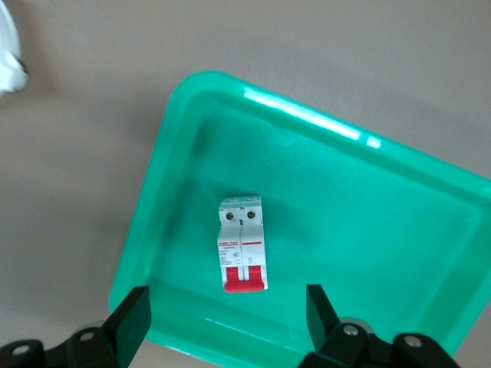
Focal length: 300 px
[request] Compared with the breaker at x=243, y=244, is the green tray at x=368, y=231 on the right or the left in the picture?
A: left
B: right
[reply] B
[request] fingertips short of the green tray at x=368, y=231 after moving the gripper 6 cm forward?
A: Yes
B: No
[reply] A
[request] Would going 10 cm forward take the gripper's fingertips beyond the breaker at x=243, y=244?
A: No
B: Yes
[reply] B
